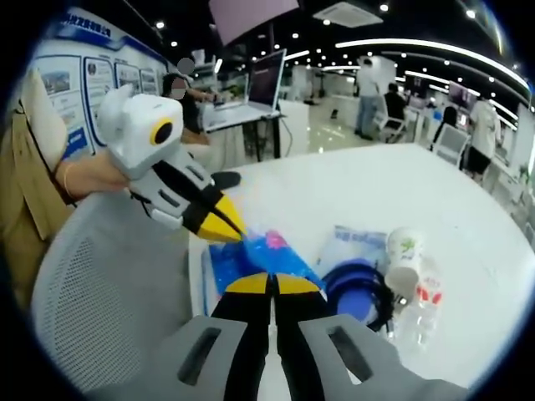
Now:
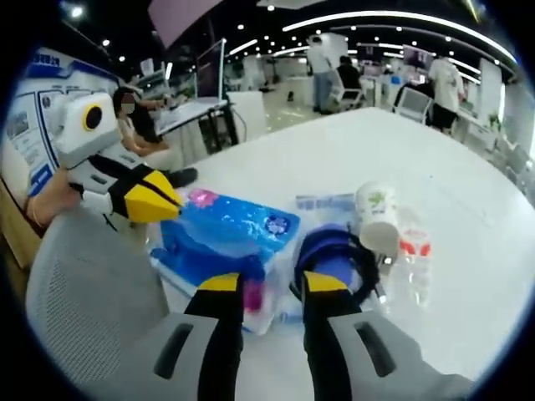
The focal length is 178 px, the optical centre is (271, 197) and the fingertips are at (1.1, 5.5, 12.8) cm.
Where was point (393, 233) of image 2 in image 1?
[414, 279]
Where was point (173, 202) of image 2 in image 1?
[238, 231]
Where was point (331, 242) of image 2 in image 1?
[359, 276]
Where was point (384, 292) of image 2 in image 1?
[393, 329]
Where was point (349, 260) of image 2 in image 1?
[371, 295]
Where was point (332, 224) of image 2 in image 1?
[362, 259]
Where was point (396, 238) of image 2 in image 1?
[415, 283]
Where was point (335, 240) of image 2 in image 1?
[363, 274]
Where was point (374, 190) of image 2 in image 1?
[406, 236]
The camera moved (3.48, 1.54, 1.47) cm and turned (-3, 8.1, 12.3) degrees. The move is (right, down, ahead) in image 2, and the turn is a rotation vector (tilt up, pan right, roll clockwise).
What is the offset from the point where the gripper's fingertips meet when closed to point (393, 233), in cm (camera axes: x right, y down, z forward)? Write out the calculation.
Match in image 1: (414, 279)
Lens distortion: too large to triangulate
Depth: about 17.1 cm
Right of the camera: about 14.4 cm
Down from the camera: about 4.3 cm
From the fingertips = (right, down, depth) - fingertips = (14.4, 4.3, 17.1) - (1.1, 5.5, 12.8) = (13.3, -1.2, 4.3) cm
Between the fingers? no
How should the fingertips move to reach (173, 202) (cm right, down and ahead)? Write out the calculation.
Match in image 1: (238, 231)
Lens distortion: too large to triangulate
Depth: about 13.5 cm
Right of the camera: about -8.3 cm
Down from the camera: about 0.5 cm
From the fingertips = (right, down, depth) - fingertips = (-8.3, 0.5, 13.5) - (1.1, 5.5, 12.8) = (-9.4, -5.0, 0.7) cm
Between the fingers? no
